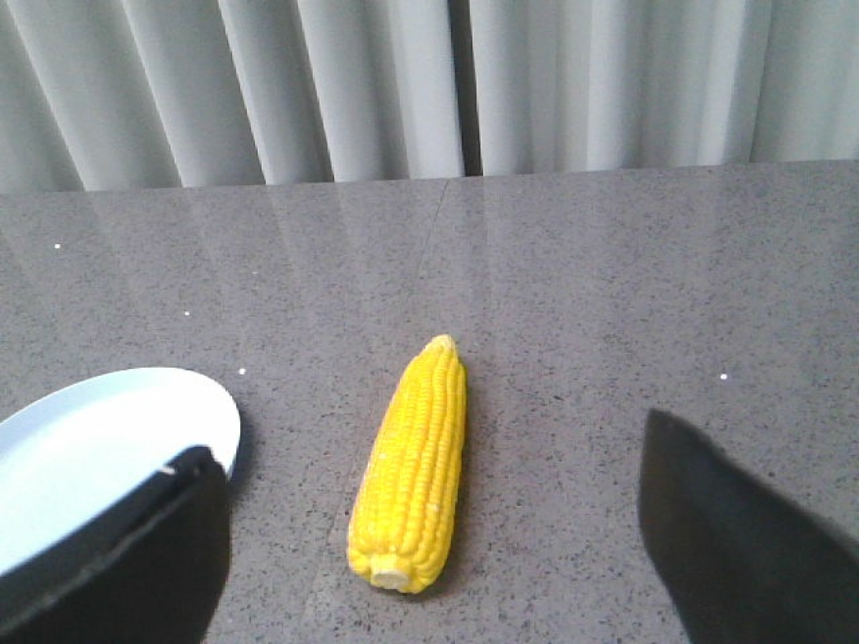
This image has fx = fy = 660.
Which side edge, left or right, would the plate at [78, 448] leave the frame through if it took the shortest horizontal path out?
left

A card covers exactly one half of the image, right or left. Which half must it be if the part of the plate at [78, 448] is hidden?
left

